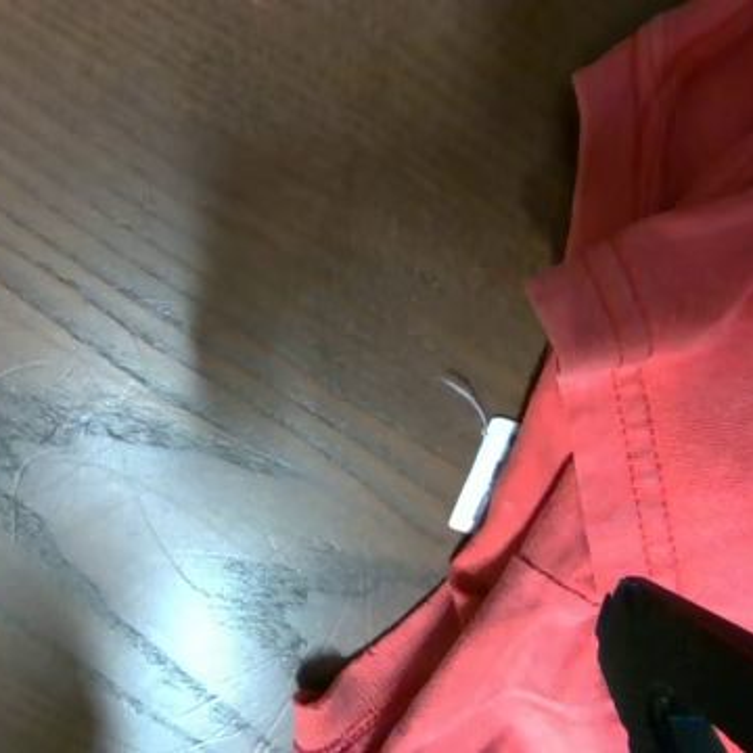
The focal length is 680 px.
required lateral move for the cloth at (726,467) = right
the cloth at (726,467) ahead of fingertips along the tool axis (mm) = 51
